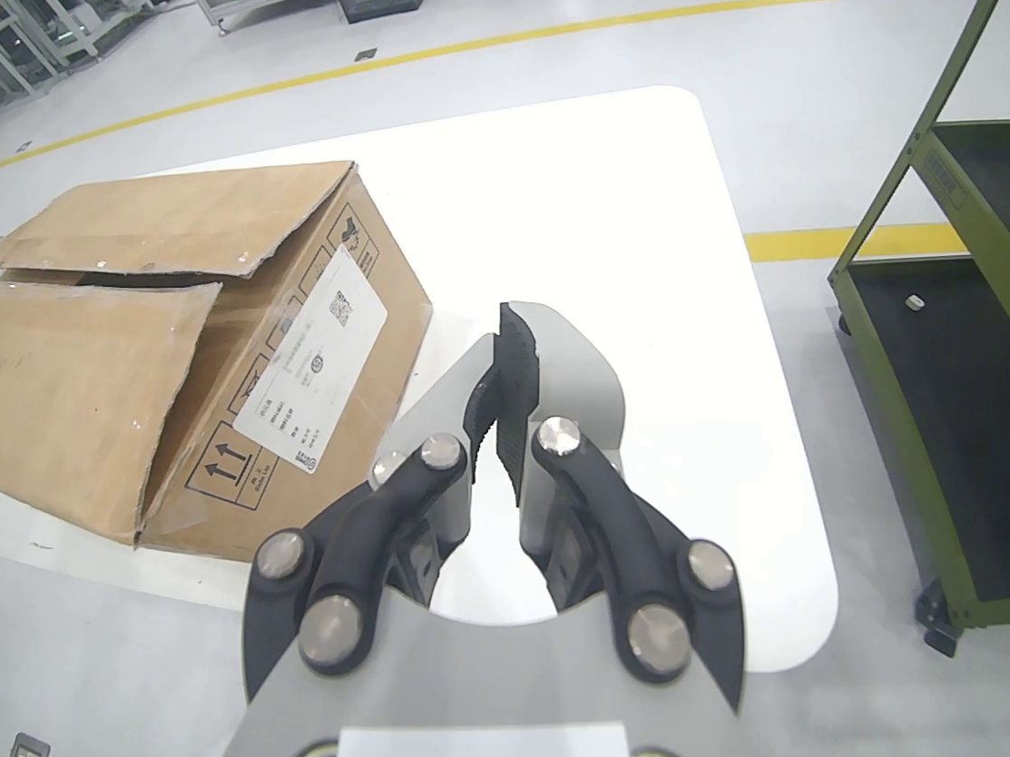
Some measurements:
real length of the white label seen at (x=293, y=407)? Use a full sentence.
Along its longest axis, the white label seen at (x=293, y=407) measures 12.9 cm.
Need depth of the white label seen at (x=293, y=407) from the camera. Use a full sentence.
Relative to the camera, the white label seen at (x=293, y=407) sits at a depth of 26.4 cm.
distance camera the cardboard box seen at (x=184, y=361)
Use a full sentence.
The distance between the lens and the cardboard box seen at (x=184, y=361) is 20.8 cm.
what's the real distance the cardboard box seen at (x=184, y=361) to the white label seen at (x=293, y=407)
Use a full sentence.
A string stretched from the cardboard box seen at (x=184, y=361) to the white label seen at (x=293, y=407) would measure 7.0 cm.
